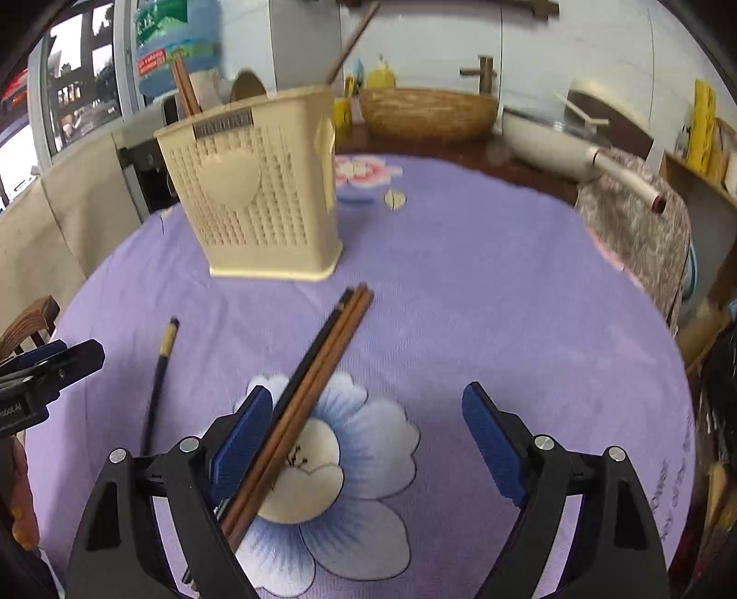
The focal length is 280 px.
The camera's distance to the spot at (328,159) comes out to 19.5 centimeters.
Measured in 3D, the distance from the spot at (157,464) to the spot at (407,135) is 72.0 centimeters.
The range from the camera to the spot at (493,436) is 8.1 centimeters.
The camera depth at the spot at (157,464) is 5.9 centimeters.
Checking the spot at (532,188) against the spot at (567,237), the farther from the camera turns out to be the spot at (532,188).
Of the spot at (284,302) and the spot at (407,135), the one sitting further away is the spot at (407,135).
